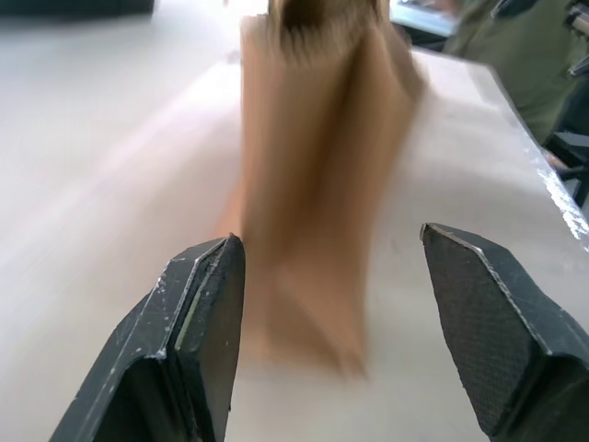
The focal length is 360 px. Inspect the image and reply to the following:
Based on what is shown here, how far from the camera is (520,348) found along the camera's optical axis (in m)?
0.060

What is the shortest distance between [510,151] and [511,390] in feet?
1.377

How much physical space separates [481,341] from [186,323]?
0.183 ft

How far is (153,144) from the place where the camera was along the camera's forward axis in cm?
29.1

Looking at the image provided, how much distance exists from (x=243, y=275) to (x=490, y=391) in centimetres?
5.9

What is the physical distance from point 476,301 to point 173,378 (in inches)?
2.30

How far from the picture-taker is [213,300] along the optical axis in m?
0.066

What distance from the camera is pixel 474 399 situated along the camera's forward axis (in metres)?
0.073

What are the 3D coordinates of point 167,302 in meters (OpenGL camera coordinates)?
(-0.022, -0.014, -0.064)

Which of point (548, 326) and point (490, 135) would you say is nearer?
point (548, 326)

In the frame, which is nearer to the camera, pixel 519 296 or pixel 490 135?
pixel 519 296

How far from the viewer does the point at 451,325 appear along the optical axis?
84 mm

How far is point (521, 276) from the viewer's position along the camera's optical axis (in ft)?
0.219

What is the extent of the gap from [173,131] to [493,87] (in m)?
0.519

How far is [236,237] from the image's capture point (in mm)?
93

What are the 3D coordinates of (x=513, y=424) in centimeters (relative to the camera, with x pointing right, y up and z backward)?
(3.8, -3.5, -6.2)

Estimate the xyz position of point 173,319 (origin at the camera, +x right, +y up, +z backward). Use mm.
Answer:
(-20, -16, -61)

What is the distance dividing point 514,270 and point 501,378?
20 millimetres

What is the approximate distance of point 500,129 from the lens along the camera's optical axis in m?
0.454

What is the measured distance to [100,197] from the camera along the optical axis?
0.743 feet
